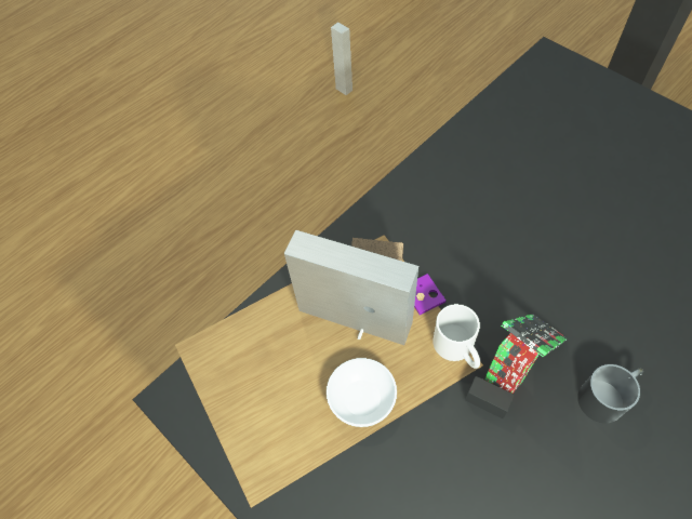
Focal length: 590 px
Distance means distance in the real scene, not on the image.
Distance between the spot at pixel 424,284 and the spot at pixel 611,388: 0.380 m
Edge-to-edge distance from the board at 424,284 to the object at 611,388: 0.283 m
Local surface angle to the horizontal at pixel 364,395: 0 deg
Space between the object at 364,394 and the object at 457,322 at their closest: 0.103 m
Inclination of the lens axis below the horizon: 59 deg
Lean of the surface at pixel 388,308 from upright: 0 deg
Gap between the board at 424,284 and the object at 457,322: 0.040 m
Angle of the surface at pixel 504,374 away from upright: 0 deg
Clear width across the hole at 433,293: 0.018 m
